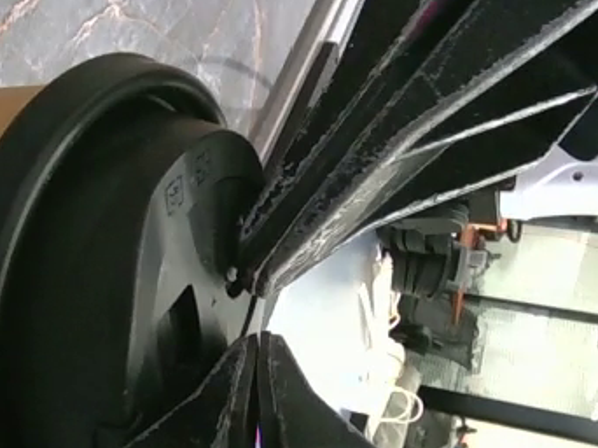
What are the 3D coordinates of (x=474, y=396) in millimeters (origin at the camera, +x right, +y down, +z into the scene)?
(1126, 1113, 4427)

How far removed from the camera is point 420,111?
0.392ft

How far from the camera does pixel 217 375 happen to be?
0.376ft

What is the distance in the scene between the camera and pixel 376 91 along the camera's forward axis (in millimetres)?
122

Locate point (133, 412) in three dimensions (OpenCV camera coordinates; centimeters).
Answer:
(-2.6, 3.0, 10.6)

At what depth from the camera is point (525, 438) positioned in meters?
4.58

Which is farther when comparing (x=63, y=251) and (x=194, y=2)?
(x=194, y=2)

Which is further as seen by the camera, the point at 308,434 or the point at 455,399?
the point at 455,399

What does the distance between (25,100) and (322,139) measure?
0.06 m

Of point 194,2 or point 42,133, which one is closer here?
point 42,133

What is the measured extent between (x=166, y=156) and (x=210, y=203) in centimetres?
1.5

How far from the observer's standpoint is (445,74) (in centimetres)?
11.6

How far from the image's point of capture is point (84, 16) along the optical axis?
0.818 ft

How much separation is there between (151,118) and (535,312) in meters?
4.60

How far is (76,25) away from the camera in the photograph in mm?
245

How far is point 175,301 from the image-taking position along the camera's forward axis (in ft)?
0.39

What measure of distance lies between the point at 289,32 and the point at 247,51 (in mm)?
78

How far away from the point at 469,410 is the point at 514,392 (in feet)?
1.01

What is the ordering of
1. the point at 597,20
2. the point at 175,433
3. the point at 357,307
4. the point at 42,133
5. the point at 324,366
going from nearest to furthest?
the point at 175,433 → the point at 42,133 → the point at 597,20 → the point at 324,366 → the point at 357,307

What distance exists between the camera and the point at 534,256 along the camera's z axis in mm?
4595

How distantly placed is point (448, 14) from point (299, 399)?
0.221 ft

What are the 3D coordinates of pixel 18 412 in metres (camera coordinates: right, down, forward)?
(-0.045, 0.030, 0.106)

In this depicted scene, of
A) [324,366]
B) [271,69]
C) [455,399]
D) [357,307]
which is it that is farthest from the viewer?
[455,399]
